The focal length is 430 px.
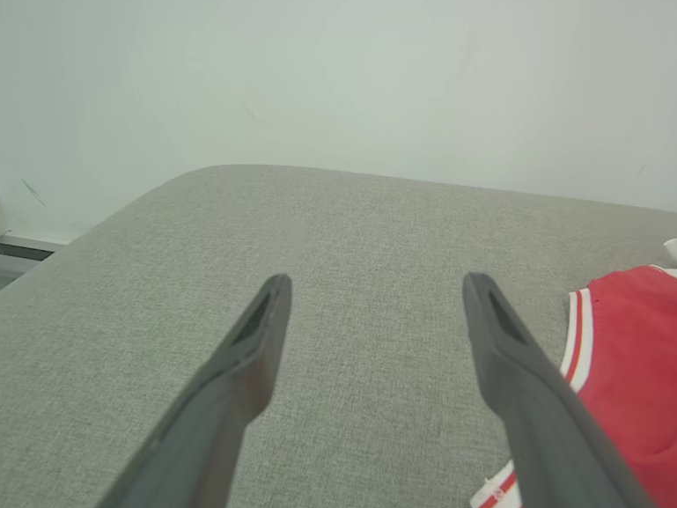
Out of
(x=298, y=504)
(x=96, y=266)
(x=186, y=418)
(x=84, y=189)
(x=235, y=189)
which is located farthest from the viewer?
(x=84, y=189)

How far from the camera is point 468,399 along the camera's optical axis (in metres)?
0.22

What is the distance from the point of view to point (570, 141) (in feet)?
1.94

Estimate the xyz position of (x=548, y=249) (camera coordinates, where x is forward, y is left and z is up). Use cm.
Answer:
(33.6, -17.1, 0.4)

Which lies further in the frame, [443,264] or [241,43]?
[241,43]

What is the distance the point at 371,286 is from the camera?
0.30 meters

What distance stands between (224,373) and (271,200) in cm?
36.3

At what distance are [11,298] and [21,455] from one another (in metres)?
0.16

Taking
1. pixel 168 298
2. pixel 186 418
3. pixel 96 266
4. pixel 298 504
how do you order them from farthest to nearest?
pixel 96 266, pixel 168 298, pixel 298 504, pixel 186 418

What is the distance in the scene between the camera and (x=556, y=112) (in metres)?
0.58

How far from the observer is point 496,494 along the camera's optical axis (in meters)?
0.17

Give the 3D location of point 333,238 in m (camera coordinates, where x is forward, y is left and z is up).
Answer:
(0.359, 0.004, 0.013)

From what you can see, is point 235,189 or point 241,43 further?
point 241,43

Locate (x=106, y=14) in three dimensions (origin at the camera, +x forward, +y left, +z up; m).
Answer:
(0.655, 0.339, 0.352)

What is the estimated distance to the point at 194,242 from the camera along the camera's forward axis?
0.36 m

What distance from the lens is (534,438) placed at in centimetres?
6.7

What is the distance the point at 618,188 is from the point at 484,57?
27.8cm

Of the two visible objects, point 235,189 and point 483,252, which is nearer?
point 483,252

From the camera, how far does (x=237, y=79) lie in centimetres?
65.7

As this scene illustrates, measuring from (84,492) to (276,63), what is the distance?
58.6 cm

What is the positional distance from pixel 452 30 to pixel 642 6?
0.23 metres

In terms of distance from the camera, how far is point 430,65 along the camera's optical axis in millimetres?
590

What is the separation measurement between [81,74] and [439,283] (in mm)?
698
